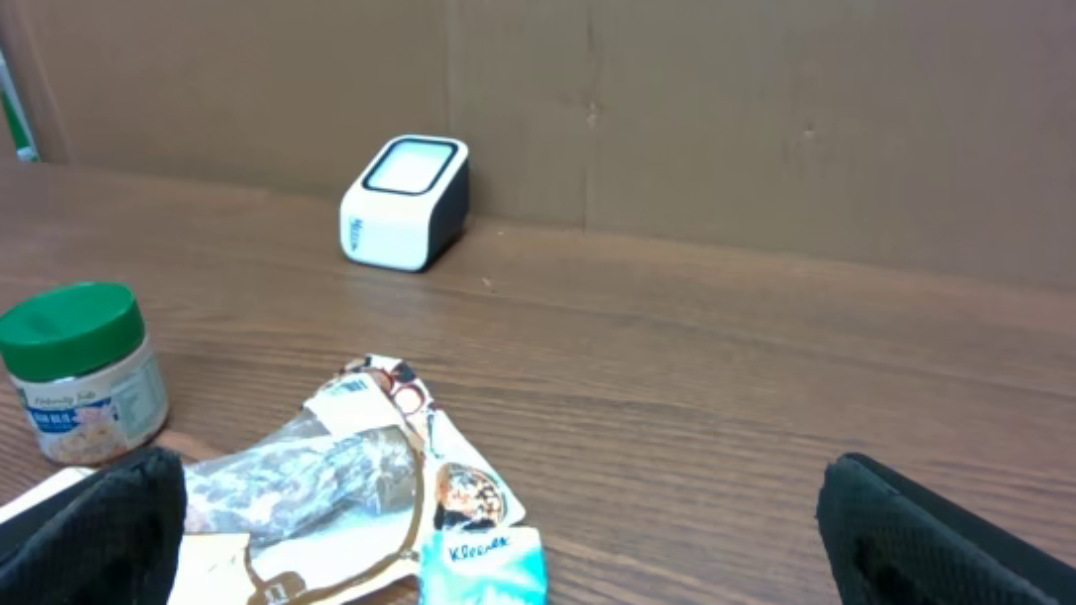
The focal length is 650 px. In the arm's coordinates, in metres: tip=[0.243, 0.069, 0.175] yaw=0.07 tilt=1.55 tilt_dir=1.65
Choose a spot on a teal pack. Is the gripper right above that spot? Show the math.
Teal pack: at (480, 564)
Going straight down, the gripper lands: below the image
Gap right in the image ≈ -0.018 m
Gap up in the image ≈ 0.114 m
Image right, in the arm's axes = (cos(yaw), sin(yaw)) = (cos(0.07), sin(0.07)) = (0.998, 0.070)
Image up, in the arm's axes = (-sin(yaw), cos(yaw)) = (-0.070, 0.998)
Move = gap right * image right + gap up * image up = -0.018 * (0.998, 0.070) + 0.114 * (-0.070, 0.998) = (-0.026, 0.113) m
Goal = tip + move = (0.243, 0.069) + (-0.026, 0.113) = (0.217, 0.182) m
Length of the move = sqrt((-0.026)^2 + 0.113^2) = 0.116 m
Lined up (within 0.02 m)? 0.116 >= 0.02, so no
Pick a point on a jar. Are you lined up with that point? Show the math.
Jar: at (72, 338)
Going straight down, the gripper lands: below the image
Gap right in the image ≈ -0.231 m
Gap up in the image ≈ 0.201 m
Image right, in the arm's axes = (cos(yaw), sin(yaw)) = (cos(0.07), sin(0.07)) = (0.998, 0.070)
Image up, in the arm's axes = (-sin(yaw), cos(yaw)) = (-0.070, 0.998)
Move = gap right * image right + gap up * image up = -0.231 * (0.998, 0.070) + 0.201 * (-0.070, 0.998) = (-0.245, 0.184) m
Goal = tip + move = (0.243, 0.069) + (-0.245, 0.184) = (-0.002, 0.253) m
Length of the move = sqrt((-0.245)^2 + 0.184^2) = 0.306 m
Lined up (within 0.02 m)? 0.306 >= 0.02, so no
